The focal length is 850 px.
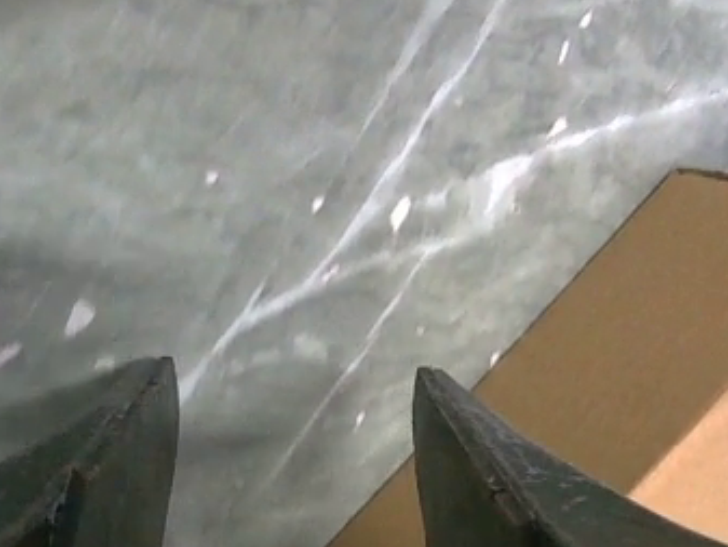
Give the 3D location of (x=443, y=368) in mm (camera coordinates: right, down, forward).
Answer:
(18, 21, 192)

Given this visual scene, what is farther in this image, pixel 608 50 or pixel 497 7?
pixel 608 50

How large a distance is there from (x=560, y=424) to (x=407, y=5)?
0.091 meters

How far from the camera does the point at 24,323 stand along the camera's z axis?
0.440 feet

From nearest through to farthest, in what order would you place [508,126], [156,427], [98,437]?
1. [98,437]
2. [156,427]
3. [508,126]

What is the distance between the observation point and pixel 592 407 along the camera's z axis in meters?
0.180

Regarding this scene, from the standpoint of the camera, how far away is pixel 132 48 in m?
0.132

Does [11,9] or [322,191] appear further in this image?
[322,191]

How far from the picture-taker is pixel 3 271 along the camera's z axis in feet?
0.426

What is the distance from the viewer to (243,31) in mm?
142

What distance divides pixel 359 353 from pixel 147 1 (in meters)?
0.082

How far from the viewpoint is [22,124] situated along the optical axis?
0.412 feet

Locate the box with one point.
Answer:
(696, 401)

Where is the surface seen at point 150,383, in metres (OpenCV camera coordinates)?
(-0.033, 0.017, 0.127)

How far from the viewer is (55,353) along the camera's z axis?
13.9 cm

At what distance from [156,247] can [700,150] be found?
0.486ft

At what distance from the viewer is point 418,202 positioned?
0.174 m

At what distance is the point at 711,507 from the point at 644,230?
0.066 metres
